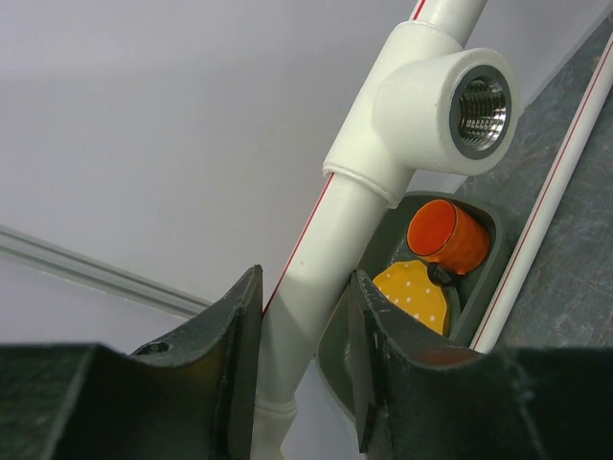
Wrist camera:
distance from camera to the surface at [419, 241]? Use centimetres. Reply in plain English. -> The z-distance from the camera to the surface at [419, 241] is 53.5 cm.
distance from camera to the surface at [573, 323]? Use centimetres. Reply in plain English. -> The z-distance from the camera to the surface at [573, 323] is 40.8 cm.
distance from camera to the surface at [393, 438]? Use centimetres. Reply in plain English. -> The z-distance from the camera to the surface at [393, 438] is 7.2 cm.
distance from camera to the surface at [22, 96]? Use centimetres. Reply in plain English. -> The z-distance from the camera to the surface at [22, 96] is 46.7 cm.
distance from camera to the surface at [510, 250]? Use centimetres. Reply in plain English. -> The z-distance from the camera to the surface at [510, 250] is 48.2 cm.
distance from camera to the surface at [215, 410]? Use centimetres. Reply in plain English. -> The z-distance from the camera to the surface at [215, 410] is 7.0 cm.
